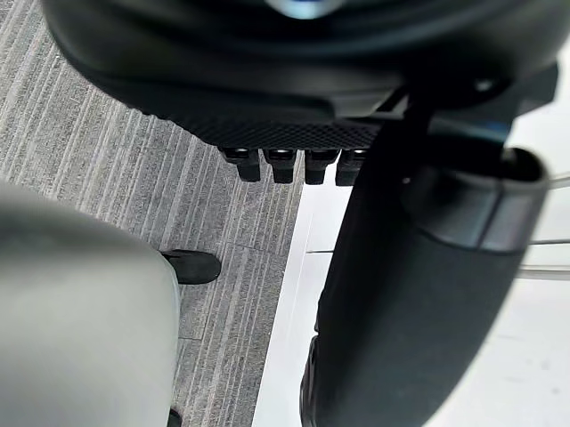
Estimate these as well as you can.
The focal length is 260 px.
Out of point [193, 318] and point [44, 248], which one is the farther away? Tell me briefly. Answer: Point [193, 318] is deeper.
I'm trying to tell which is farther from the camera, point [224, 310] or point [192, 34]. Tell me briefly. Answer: It would be point [224, 310].
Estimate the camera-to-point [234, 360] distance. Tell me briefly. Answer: Its depth is about 586 millimetres.
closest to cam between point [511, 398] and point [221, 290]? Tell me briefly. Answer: Point [511, 398] sits closer.
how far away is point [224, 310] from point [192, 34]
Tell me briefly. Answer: Straight line: 608 millimetres.
